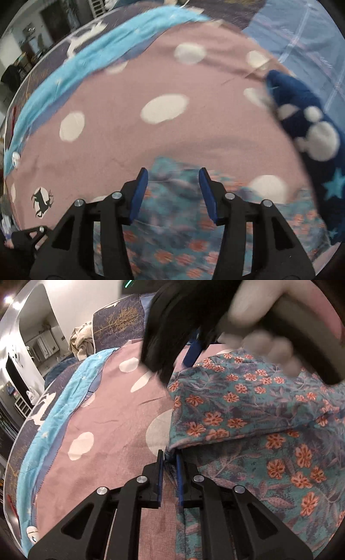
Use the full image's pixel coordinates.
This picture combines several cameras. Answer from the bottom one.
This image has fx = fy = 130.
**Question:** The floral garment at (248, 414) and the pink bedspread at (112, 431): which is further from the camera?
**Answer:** the pink bedspread

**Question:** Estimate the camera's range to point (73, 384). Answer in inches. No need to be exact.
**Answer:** around 15 in

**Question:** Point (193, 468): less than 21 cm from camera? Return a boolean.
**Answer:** true

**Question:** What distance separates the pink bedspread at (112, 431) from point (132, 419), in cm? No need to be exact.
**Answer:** around 4 cm

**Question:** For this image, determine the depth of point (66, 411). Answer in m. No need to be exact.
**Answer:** around 0.31 m

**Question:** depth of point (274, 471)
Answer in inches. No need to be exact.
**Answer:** around 3 in

